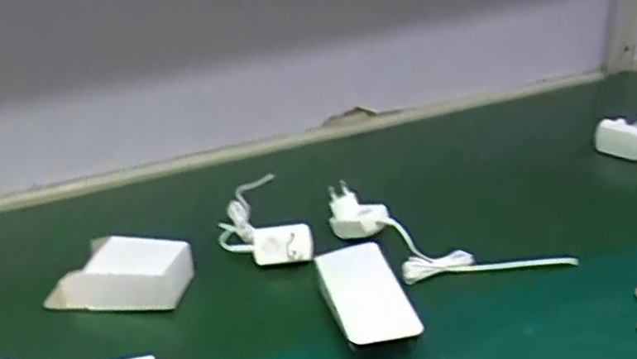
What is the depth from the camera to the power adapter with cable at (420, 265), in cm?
67.0
